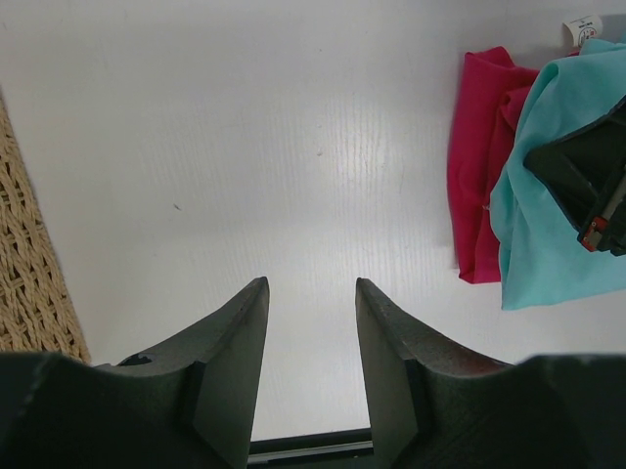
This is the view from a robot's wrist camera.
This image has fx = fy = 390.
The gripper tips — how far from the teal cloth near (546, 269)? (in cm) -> Roughly 21.1 cm.
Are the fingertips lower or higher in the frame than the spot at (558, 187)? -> Lower.
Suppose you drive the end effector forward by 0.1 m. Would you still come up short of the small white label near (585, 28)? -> Yes.
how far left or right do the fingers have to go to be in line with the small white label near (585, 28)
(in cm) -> Right: 22.3 cm.
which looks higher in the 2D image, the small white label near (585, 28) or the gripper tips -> The small white label near (585, 28).
